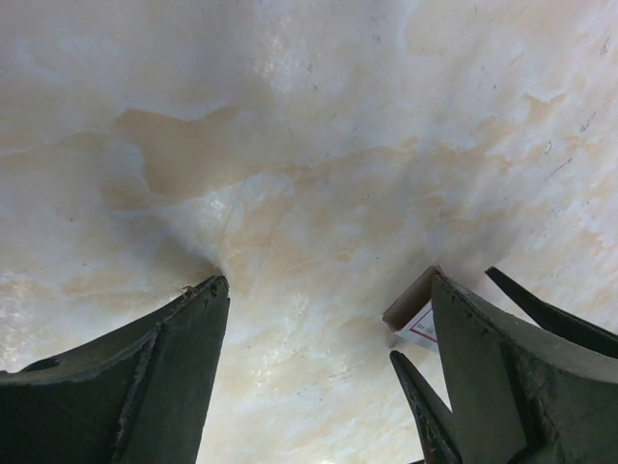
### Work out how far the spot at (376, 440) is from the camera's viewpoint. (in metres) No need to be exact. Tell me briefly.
In camera coordinates, the spot at (376, 440) has a depth of 0.31 m.

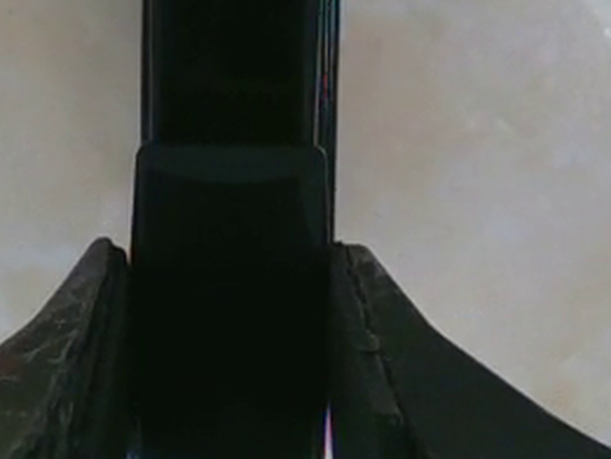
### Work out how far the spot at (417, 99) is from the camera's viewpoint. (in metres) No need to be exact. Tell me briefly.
In camera coordinates, the spot at (417, 99) has a depth of 0.19 m.

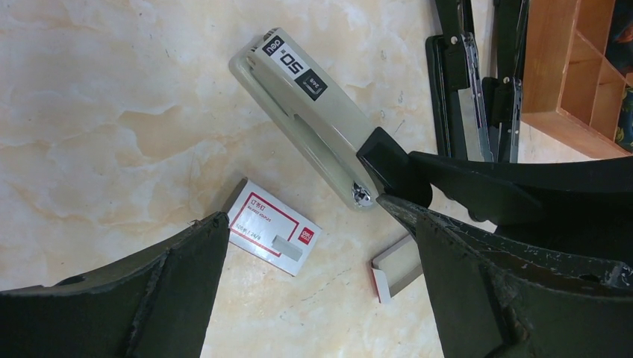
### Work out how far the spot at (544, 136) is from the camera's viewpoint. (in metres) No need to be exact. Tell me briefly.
In camera coordinates, the spot at (544, 136) has a depth of 0.42 m.

